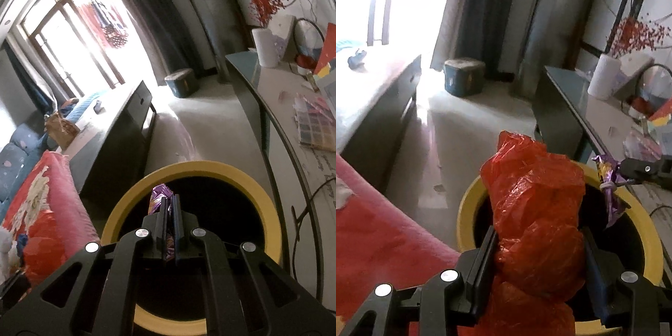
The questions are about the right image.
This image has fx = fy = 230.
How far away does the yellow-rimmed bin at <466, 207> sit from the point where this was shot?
Approx. 261 millimeters.
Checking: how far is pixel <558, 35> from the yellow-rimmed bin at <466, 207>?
Approx. 1656 millimeters.
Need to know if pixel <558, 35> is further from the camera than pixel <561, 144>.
Yes.
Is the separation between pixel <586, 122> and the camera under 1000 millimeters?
Yes.
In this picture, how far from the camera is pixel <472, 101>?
Approx. 1653 millimeters.
